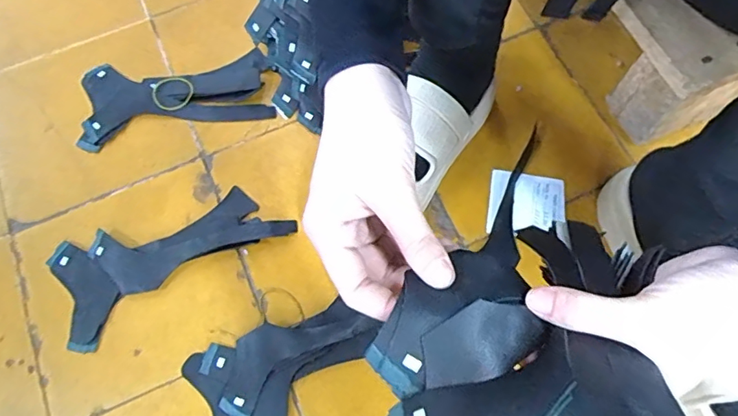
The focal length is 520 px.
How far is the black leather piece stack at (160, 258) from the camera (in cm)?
50.0
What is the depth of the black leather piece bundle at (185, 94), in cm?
56.5
